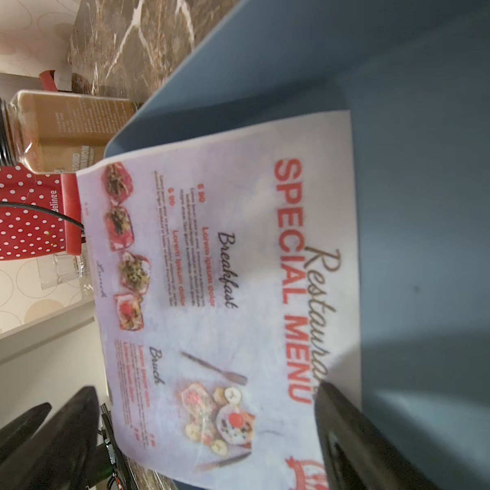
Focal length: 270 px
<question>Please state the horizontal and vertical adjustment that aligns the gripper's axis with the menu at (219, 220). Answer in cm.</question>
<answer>It's 0.4 centimeters right and 5.0 centimeters up in the gripper's frame.</answer>
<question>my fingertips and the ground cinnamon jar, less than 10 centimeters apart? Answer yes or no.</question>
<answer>no</answer>
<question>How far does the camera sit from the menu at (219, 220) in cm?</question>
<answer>9.9 centimeters from the camera.</answer>
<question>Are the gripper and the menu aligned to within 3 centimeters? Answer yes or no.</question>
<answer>no</answer>
